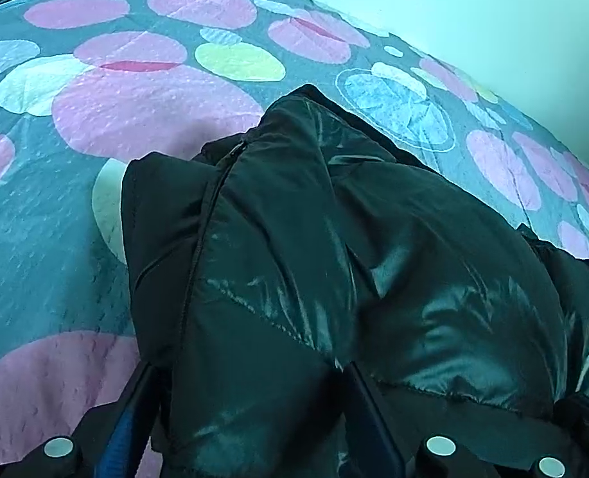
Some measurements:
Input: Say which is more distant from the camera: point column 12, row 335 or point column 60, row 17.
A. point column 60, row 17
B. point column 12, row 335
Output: A.
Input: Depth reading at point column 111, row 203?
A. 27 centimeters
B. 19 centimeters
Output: B.
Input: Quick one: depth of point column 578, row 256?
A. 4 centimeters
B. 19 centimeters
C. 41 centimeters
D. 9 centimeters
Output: C.
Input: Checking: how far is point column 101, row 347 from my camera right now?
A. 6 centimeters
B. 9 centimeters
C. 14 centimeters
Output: C.
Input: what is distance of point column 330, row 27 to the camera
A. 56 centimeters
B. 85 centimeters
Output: A.
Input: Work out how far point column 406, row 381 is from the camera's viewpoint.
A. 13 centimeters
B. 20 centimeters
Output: A.
